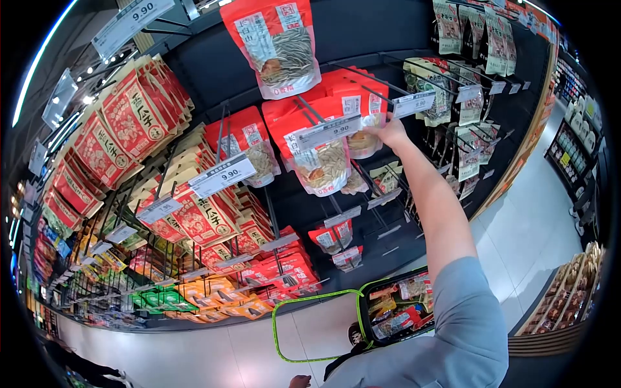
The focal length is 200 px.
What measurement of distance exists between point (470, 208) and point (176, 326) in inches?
91.52

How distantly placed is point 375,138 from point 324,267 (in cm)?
97.4

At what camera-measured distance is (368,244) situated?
1.32m

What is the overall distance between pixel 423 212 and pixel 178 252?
40.47 inches

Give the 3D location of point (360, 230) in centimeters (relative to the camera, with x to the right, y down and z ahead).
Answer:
(37.1, 22.9, 133.6)

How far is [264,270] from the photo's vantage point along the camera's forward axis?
82.0cm

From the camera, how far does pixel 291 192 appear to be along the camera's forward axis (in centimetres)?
107.6

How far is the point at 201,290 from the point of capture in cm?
83.5

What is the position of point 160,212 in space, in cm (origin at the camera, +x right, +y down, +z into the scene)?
(-26.5, 2.7, 28.8)

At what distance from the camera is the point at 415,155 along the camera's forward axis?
369 millimetres

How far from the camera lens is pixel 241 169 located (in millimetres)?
278

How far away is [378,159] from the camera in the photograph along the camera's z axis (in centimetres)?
94.4

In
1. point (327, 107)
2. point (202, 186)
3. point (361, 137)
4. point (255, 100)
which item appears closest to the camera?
point (202, 186)

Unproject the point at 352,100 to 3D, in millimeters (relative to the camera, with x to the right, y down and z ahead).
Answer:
(115, -242, 448)

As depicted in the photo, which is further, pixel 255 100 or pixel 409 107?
pixel 255 100

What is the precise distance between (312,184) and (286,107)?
213 millimetres

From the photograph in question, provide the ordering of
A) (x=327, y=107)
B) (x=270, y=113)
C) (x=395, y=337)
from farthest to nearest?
(x=395, y=337), (x=270, y=113), (x=327, y=107)

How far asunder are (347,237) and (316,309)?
59.7cm

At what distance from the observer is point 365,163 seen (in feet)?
3.14

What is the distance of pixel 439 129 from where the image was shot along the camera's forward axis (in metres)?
0.76

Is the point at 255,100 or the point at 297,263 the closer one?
the point at 255,100

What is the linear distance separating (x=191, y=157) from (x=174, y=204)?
0.15 m
